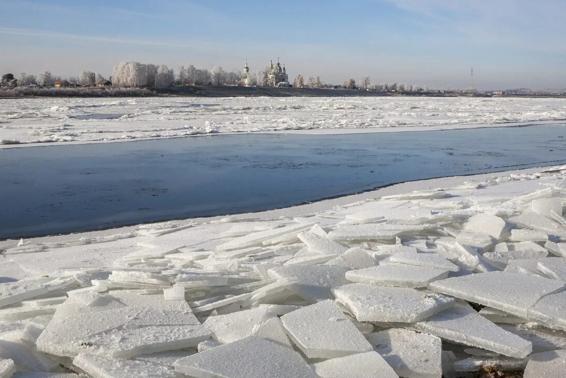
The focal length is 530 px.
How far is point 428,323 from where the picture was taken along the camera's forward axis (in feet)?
7.95

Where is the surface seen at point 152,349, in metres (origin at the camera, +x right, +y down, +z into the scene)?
(-0.56, 0.69, 2.31)

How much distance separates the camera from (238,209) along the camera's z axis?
6.72 meters

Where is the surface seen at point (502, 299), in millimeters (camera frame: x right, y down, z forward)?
(1103, 552, 2589)

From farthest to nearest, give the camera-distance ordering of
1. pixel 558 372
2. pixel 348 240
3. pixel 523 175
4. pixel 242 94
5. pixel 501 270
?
pixel 242 94 > pixel 523 175 > pixel 348 240 > pixel 501 270 > pixel 558 372

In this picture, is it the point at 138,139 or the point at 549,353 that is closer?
the point at 549,353

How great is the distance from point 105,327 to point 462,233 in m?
2.67

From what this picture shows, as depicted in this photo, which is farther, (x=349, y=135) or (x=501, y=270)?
(x=349, y=135)

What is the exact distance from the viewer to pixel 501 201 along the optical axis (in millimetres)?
5490

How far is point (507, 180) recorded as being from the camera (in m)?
7.78

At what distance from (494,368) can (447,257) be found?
1.22 metres

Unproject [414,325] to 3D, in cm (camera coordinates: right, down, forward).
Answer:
(63, 65, 247)

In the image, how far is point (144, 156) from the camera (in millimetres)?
11693

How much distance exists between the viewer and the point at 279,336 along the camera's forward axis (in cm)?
240

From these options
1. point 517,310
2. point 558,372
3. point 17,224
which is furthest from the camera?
point 17,224

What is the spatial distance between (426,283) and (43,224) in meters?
4.68

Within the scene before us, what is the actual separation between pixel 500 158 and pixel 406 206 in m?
6.48

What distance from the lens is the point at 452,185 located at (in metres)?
7.62

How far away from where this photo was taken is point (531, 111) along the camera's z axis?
28.7 meters

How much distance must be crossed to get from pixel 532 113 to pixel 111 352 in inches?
1106

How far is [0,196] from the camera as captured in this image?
24.8 feet

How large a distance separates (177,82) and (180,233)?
231 feet

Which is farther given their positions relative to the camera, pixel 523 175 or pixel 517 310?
pixel 523 175
